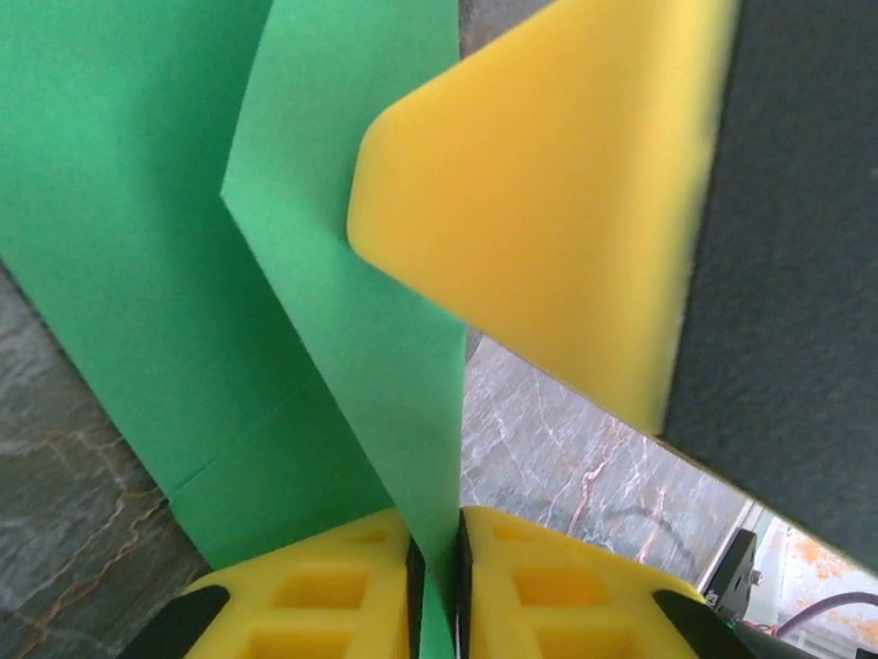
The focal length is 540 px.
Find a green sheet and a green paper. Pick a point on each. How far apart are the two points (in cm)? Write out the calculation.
Green sheet: at (124, 243), depth ≈ 6.3 cm
Green paper: at (379, 343), depth ≈ 6.8 cm
Offset in the image plane ≈ 3.2 cm
Depth offset = 6.8 − 6.3 = 0.5 cm
Straight-line distance = √(offset in the image plane² + depth offset²) = √(3.2² + 0.5²) = 3.2 cm
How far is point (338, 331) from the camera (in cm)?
6.4
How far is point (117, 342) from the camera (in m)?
0.07
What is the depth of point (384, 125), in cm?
5.7
